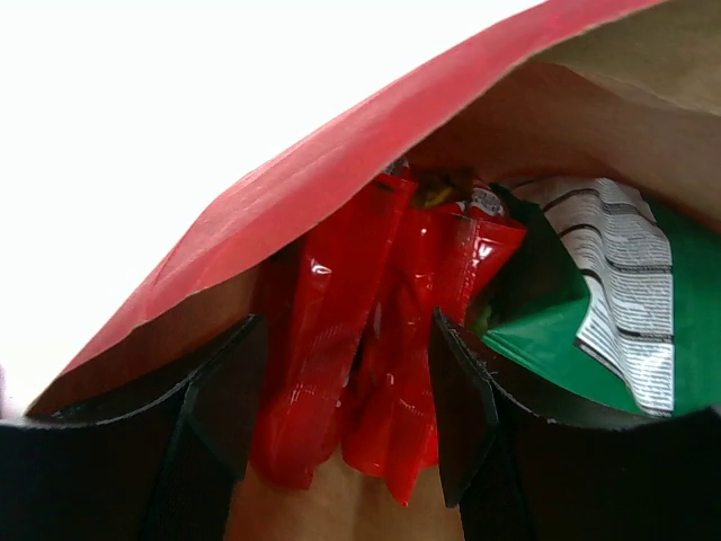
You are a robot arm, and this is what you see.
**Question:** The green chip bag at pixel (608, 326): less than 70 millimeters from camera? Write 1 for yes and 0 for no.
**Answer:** 0

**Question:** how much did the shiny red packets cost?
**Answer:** can't tell from the photo

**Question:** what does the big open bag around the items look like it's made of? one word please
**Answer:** paper

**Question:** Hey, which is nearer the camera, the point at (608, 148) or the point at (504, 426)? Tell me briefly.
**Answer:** The point at (504, 426).

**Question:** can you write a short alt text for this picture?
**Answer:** a black gripper reaches toward shiny red packets and a green package inside an open bag.

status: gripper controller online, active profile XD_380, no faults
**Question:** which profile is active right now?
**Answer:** XD_380

